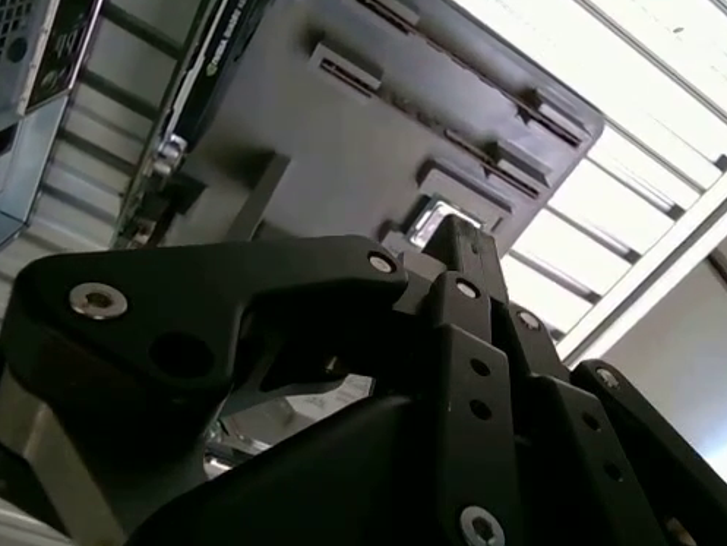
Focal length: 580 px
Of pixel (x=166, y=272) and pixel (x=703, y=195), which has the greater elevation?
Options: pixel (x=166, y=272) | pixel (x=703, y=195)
pixel (x=166, y=272)
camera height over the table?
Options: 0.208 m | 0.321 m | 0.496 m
0.321 m
